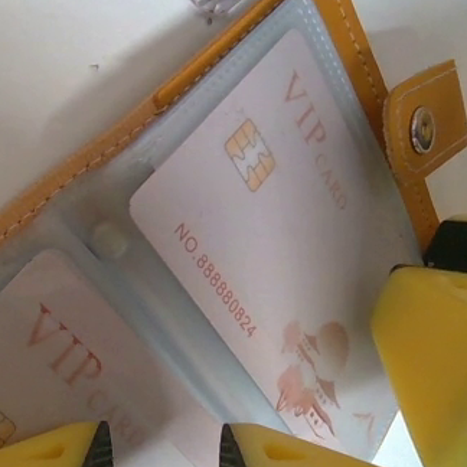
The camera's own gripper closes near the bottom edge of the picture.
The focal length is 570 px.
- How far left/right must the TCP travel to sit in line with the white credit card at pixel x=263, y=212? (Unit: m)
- 0.019 m to the right.
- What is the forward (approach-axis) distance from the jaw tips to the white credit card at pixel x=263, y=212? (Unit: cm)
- 3.3 cm.
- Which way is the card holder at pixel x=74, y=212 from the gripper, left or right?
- Left.
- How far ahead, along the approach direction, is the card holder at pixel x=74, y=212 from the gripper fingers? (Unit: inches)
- 0.6 in.
